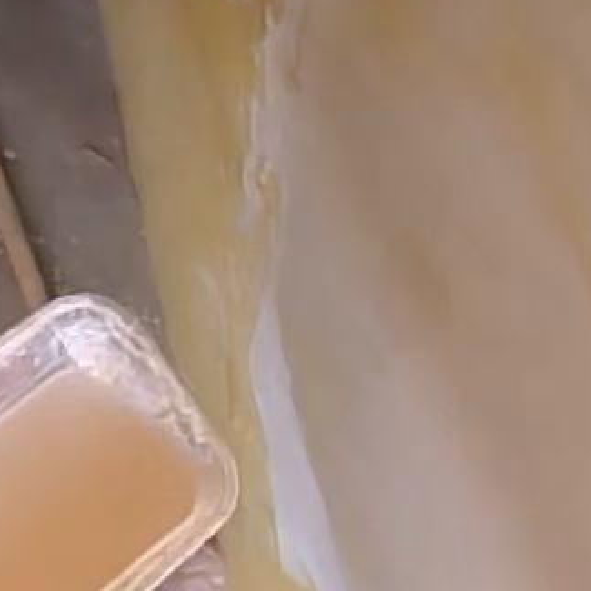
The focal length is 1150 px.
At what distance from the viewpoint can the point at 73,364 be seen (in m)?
0.503

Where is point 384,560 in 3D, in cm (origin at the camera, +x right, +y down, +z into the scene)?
(5.5, 16.3, 70.4)

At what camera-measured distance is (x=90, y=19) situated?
168.6cm

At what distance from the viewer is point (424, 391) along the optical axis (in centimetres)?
58.5

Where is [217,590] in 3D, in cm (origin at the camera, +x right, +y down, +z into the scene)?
(-9.5, 36.1, 138.3)

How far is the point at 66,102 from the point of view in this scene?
5.233 feet

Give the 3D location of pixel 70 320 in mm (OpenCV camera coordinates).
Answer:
(-95, 11, 480)

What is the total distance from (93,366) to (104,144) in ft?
3.631

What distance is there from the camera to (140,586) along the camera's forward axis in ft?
1.463

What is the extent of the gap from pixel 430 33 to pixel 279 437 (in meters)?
0.535

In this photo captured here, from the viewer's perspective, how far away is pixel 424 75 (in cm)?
53.4

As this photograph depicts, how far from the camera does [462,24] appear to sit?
1.608 feet

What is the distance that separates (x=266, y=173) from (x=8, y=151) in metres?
0.810

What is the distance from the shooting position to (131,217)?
154.1 centimetres

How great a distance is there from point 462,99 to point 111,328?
0.177 metres

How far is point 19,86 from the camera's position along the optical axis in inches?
62.62
